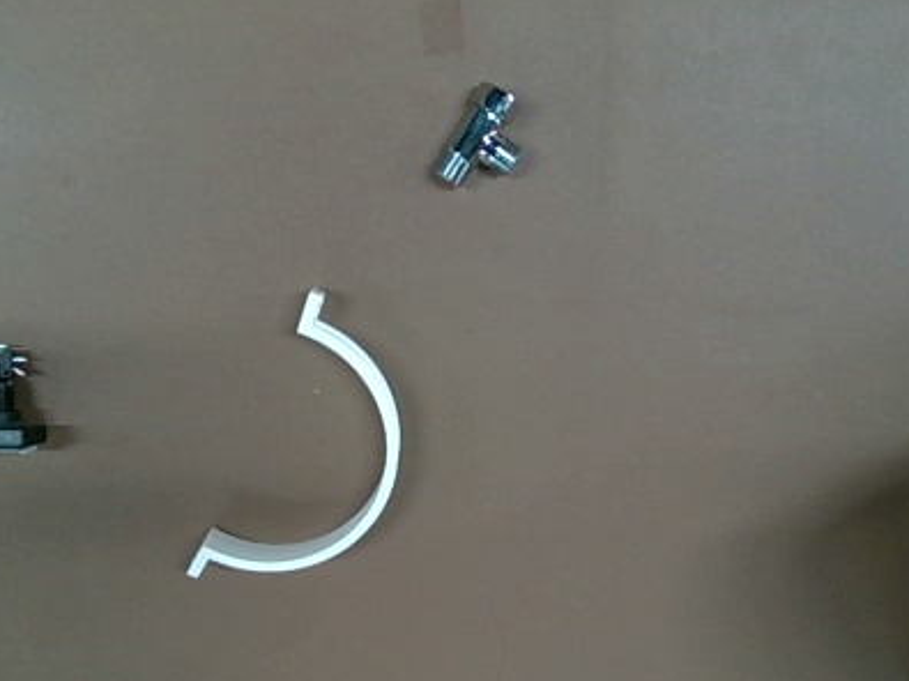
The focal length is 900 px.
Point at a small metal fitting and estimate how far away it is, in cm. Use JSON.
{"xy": [479, 146], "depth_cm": 50.1}
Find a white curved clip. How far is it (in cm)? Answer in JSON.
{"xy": [233, 551], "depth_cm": 55.6}
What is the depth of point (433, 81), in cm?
50.4
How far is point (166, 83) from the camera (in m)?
0.51
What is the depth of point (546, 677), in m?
0.59
